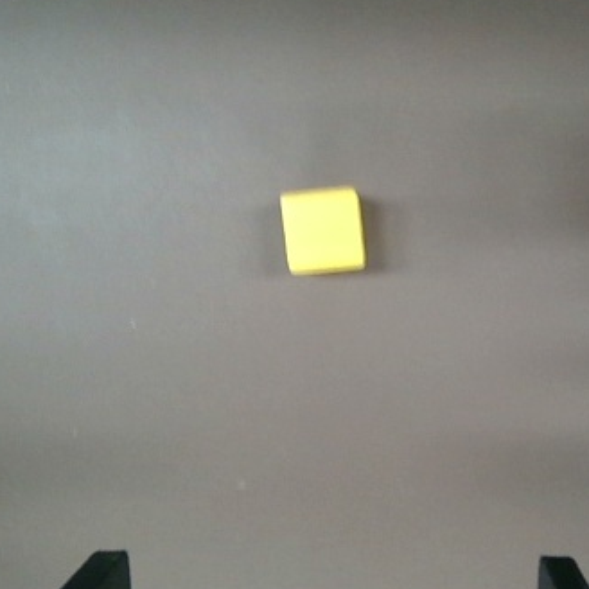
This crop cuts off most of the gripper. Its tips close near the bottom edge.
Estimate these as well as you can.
Moving straight along its axis, the tool tip reaches the level of the block near (320,230) after 29.9 centimetres.
Centering the tool tip on the block near (320,230) calls for a sideways translation of 2.9 centimetres left.
